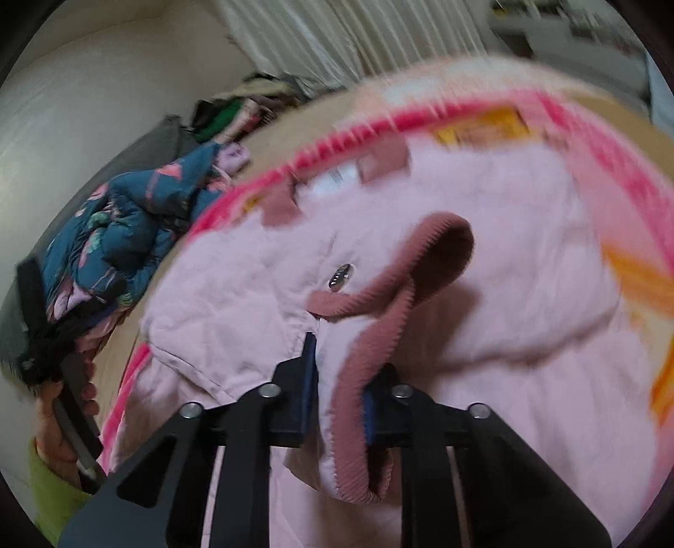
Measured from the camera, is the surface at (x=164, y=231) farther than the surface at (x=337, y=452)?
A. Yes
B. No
A
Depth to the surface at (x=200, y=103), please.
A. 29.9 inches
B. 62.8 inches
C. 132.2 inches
B
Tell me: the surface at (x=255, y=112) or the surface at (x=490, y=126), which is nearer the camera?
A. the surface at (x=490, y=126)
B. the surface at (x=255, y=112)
A
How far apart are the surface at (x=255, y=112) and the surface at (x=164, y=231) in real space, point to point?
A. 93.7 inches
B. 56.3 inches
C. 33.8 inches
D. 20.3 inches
B
